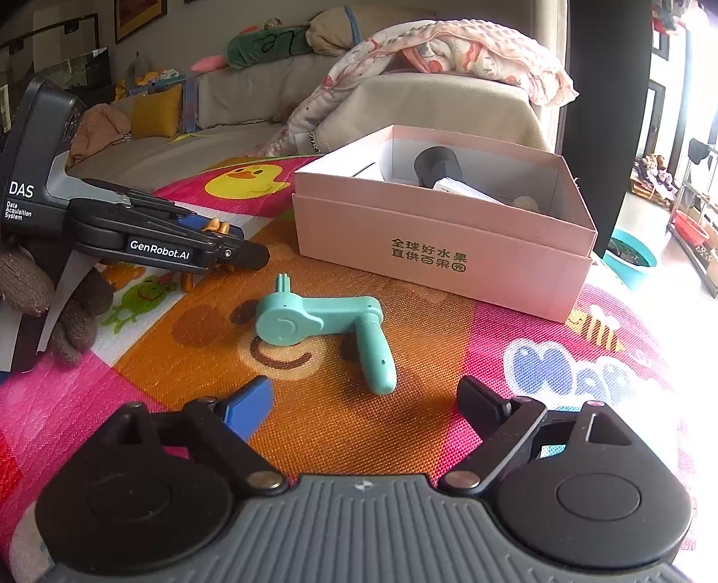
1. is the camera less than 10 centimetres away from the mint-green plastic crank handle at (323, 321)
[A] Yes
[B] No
B
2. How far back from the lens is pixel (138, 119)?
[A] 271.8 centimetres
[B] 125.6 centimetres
B
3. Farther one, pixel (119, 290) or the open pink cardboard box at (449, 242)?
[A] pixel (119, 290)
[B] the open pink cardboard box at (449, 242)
A
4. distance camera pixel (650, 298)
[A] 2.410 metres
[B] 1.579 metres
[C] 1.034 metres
C
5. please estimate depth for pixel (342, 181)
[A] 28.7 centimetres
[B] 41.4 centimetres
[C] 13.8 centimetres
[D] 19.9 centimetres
D
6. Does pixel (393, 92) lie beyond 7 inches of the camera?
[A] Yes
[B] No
A
